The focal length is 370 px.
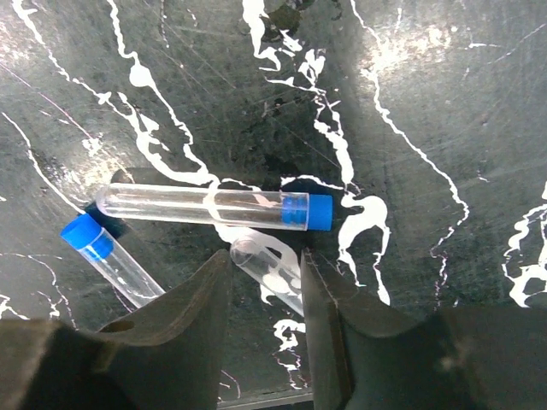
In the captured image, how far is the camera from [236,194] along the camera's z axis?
132mm

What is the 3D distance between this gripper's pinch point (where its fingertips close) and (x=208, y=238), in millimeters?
18

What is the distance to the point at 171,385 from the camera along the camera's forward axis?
6.3 centimetres

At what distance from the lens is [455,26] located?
0.344 feet

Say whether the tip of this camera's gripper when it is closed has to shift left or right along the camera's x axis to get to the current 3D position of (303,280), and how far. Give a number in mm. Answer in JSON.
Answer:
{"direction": "right", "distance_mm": 21}

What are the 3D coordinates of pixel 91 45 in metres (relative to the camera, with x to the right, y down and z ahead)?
(-0.055, -0.048, 0.112)

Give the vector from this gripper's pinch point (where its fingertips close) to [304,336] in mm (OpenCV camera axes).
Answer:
(24, 45, 31)

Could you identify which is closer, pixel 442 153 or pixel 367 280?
pixel 442 153

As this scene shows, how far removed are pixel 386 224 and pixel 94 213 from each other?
0.375 ft

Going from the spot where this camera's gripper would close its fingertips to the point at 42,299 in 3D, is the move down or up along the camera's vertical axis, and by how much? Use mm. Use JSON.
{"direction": "down", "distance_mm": 26}

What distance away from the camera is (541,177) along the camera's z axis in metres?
0.129

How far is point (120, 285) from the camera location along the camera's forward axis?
0.523 ft

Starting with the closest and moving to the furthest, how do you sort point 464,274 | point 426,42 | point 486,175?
1. point 426,42
2. point 486,175
3. point 464,274

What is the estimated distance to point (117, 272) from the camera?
0.510 feet

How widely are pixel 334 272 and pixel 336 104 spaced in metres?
0.053

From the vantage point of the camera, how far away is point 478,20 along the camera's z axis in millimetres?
104

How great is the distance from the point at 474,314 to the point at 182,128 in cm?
10.9

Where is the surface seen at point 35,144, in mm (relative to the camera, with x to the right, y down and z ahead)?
(-85, -21, 130)

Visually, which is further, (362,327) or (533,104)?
(533,104)

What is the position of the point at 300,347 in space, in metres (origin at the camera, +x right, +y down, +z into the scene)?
(0.014, 0.071, 0.185)

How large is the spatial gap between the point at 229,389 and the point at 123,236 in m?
0.114

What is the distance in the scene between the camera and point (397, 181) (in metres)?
0.132

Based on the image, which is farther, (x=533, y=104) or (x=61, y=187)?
(x=61, y=187)

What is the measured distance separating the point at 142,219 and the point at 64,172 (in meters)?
0.033

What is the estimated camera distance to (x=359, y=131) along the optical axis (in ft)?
0.402

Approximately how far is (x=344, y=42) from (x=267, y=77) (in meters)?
0.025

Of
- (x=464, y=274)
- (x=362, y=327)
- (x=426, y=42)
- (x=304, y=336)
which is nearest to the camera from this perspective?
(x=362, y=327)
